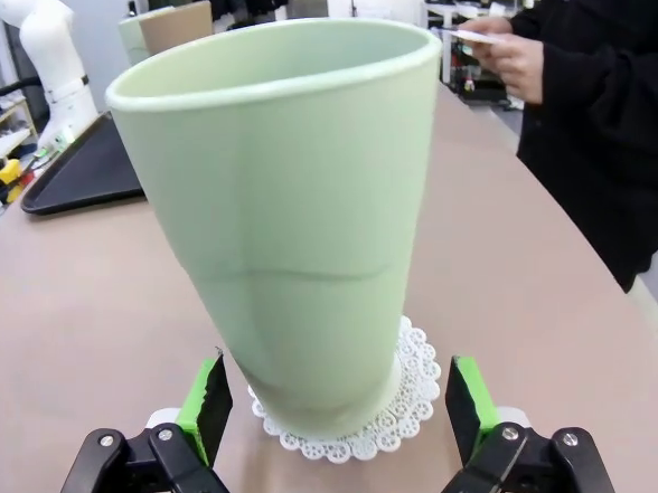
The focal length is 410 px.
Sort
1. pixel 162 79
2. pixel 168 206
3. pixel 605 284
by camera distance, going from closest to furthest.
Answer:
pixel 168 206
pixel 162 79
pixel 605 284

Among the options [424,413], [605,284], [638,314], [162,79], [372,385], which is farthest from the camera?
[605,284]

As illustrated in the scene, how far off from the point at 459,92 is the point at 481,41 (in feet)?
8.550

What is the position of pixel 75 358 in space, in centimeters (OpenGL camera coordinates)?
(-16.2, -7.1, -21.7)

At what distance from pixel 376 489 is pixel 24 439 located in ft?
0.656

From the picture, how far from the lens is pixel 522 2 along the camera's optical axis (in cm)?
241.3

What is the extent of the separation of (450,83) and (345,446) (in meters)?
3.115

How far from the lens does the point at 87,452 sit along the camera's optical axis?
79 millimetres

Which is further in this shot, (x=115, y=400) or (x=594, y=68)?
(x=594, y=68)

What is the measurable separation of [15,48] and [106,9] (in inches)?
68.32

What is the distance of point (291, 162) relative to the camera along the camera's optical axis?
0.236 feet

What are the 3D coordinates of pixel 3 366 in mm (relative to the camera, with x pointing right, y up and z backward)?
(-229, -83, -211)

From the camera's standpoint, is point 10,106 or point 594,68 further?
point 10,106

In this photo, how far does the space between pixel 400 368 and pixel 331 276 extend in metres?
0.120

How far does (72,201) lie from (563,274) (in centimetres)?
43.7

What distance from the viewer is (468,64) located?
8.580ft

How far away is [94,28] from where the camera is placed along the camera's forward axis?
3.209 m

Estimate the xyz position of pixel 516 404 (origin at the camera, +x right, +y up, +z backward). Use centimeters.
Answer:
(9.2, -7.7, -17.4)

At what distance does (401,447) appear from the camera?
0.165m

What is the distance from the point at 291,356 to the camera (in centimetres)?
11.7

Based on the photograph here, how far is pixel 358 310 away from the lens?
110 mm

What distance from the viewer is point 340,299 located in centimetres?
10.3

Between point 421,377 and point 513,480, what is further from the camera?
point 421,377
